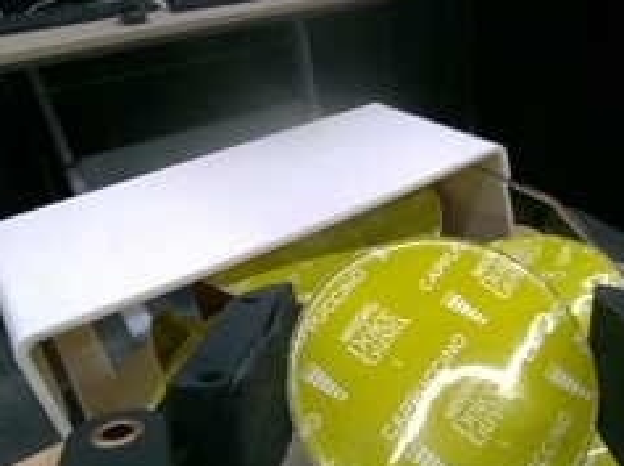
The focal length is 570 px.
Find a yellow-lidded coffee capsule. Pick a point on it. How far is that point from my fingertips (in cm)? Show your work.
Where the fingertips would meet: at (436, 333), depth ≈ 11.4 cm
Yellow-lidded coffee capsule: at (443, 375), depth ≈ 8.2 cm
Ahead = object depth − fingertip depth = 8.2 − 11.4 = -3.2 cm
Right of the fingertips ≈ -0.1 cm
Down from the fingertips ≈ 0.4 cm
Total distance = √(ahead² + right² + down²) = √((-3.2)² + (-0.1)² + 0.4²) = 3.2 cm
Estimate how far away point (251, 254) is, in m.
0.133
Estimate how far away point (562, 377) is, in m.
0.084
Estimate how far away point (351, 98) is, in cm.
192.7
